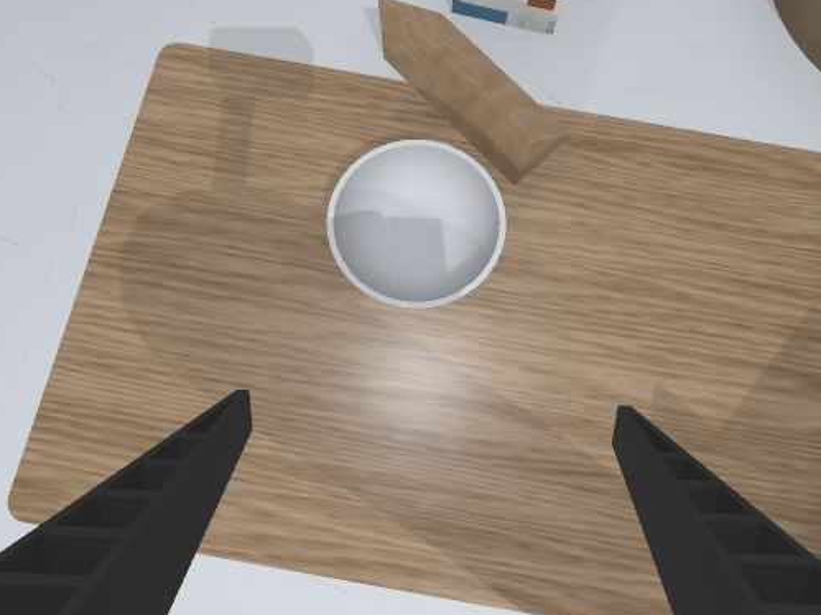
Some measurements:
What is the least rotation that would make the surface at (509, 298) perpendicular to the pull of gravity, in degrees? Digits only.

0

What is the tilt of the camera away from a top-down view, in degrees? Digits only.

12

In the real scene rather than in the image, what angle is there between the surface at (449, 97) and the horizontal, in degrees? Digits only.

90

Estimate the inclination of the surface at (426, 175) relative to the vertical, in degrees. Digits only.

41

